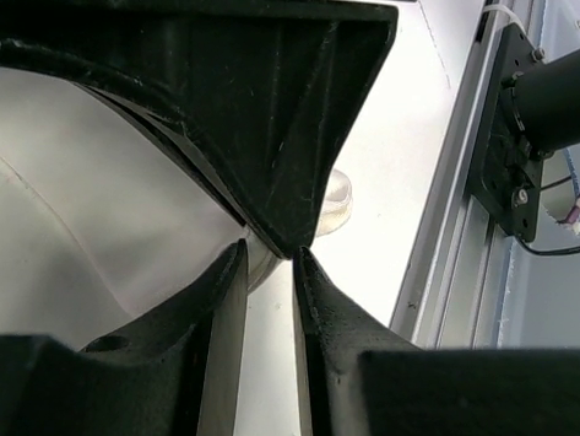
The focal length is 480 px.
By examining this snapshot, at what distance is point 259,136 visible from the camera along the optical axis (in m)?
0.115

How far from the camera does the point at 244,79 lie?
0.102 metres

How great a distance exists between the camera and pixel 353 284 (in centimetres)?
22.4

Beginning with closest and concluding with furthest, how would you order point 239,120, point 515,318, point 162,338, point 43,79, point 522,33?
1. point 162,338
2. point 239,120
3. point 43,79
4. point 515,318
5. point 522,33

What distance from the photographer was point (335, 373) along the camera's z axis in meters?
0.041

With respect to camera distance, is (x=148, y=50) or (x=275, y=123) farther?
(x=275, y=123)

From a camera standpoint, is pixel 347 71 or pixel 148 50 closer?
pixel 148 50

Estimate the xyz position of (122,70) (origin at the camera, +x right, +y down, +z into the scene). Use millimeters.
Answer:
(-28, -24, 78)

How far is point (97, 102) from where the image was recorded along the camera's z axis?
0.540 ft

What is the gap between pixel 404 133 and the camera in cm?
28.0

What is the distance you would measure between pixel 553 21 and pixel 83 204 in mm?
530

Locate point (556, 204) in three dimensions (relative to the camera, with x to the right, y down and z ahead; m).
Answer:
(0.219, -0.011, 0.393)

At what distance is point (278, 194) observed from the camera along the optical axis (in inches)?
5.16

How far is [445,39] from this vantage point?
0.342 m

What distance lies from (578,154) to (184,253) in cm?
42.0

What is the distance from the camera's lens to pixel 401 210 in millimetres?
261

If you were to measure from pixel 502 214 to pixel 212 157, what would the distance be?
0.258m

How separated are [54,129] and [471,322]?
0.233 metres

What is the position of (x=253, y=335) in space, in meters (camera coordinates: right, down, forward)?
(-0.014, 0.044, 0.183)

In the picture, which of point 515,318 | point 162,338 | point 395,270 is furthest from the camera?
point 515,318

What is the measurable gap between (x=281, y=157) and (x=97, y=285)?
7.4 centimetres

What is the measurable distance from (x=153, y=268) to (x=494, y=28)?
363 mm

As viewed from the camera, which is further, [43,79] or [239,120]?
[43,79]
